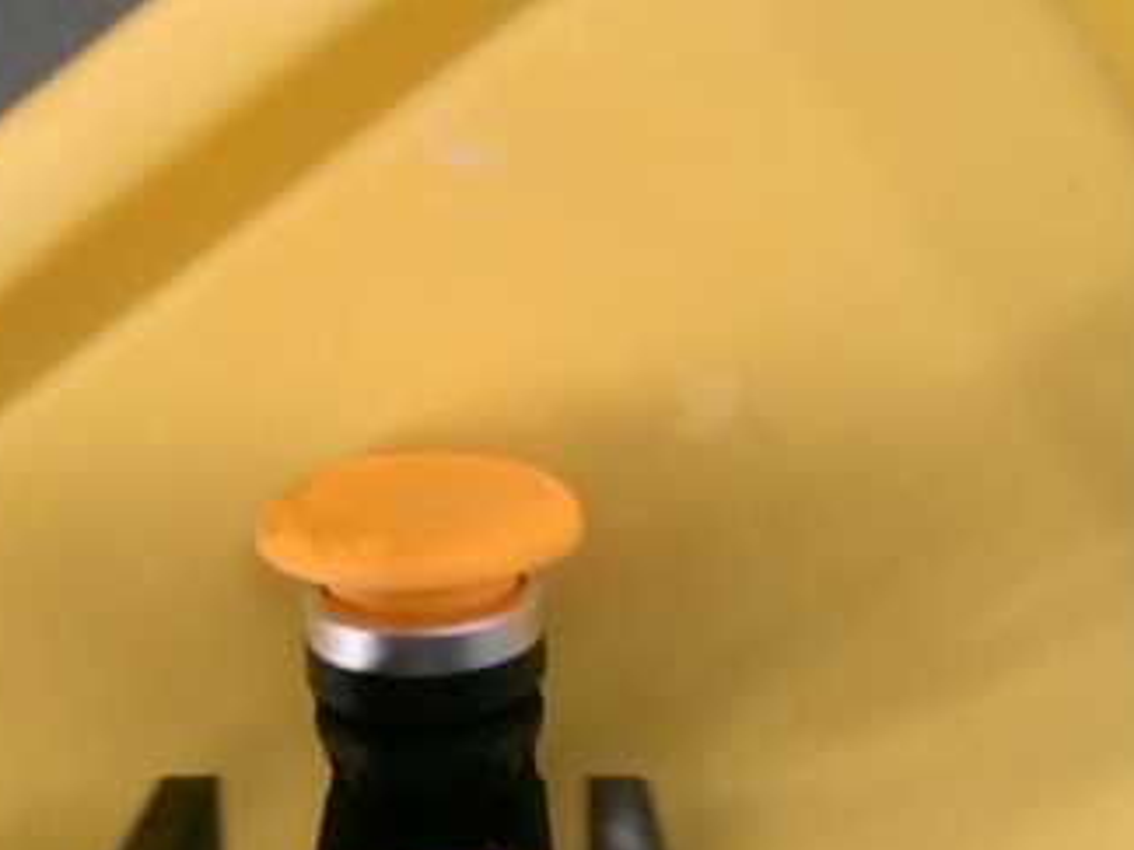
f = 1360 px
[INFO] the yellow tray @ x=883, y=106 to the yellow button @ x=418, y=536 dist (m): 0.08
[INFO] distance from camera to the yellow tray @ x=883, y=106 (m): 0.17
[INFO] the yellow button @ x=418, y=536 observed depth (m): 0.15
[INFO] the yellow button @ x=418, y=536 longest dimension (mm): 37
